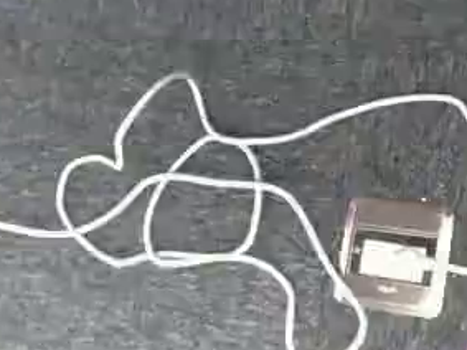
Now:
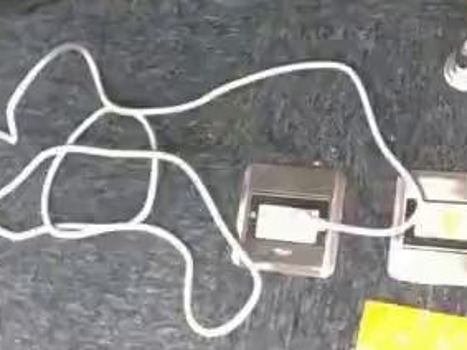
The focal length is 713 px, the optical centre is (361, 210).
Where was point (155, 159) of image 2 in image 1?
[258, 189]
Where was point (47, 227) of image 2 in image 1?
[148, 254]
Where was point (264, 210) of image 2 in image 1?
[369, 246]
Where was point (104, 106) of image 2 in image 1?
[207, 134]
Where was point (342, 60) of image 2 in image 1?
[451, 93]
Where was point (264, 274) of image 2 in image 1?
[368, 312]
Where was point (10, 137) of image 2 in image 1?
[116, 164]
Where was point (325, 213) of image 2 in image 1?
[432, 251]
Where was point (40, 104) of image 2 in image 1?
[144, 131]
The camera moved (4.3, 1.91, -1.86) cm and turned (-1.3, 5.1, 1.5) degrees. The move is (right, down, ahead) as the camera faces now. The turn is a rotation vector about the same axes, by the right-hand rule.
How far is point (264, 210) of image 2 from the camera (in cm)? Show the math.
In image 1: (369, 246)
Lens distortion: small
Corrected for the turn = (369, 246) rotated by (1.3, -5.1, -1.5) degrees = (306, 230)
Shift in x = 306 - 264 = 42 px
Pixels from centre = 306 - 361 = -55 px
Depth = (focal length × move right - pixels from centre × move ahead) / shift = (713 × 4.3 - (-55) × (-1.86)) / 42 = (3065.9 - 102.3) / 42 = 2963.6 / 42 = 70.6 cm
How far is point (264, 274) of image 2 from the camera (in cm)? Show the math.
In image 1: (368, 312)
Lens distortion: small
Corrected for the turn = (368, 312) rotated by (1.3, -5.1, -1.5) degrees = (307, 296)
Shift in x = 307 - 264 = 43 px
Pixels from centre = 307 - 361 = -54 px
Depth = (focal length × move right - pixels from centre × move ahead) / shift = (713 × 4.3 - (-54) × (-1.86)) / 43 = (3065.9 - 100.44) / 43 = 2965.46 / 43 = 69.0 cm
